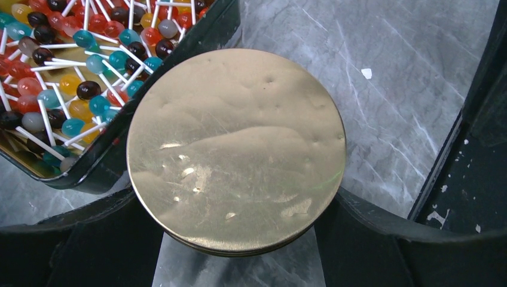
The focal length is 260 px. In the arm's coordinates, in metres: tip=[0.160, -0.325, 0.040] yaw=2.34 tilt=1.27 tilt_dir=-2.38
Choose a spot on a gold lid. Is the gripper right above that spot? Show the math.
Gold lid: at (237, 140)
Spot straight below the gripper: (242, 175)
Offset right in the picture ~ -0.001 m
Offset up in the picture ~ -0.004 m
Picture right, in the arm's axes = (cos(yaw), sin(yaw)) = (cos(2.34), sin(2.34)) = (-0.696, 0.718)
Picture up, in the arm's axes = (-sin(yaw), cos(yaw)) = (-0.718, -0.696)
Move = offset right * picture right + offset up * picture up = -0.001 * (-0.696, 0.718) + (-0.004) * (-0.718, -0.696) = (0.004, 0.002) m
Target = tip + move = (0.160, -0.325) + (0.004, 0.002) = (0.164, -0.323) m
Distance to move = sqrt(0.004**2 + 0.002**2) = 0.004 m
Lined up (within 0.02 m)? 0.004 < 0.02, so yes
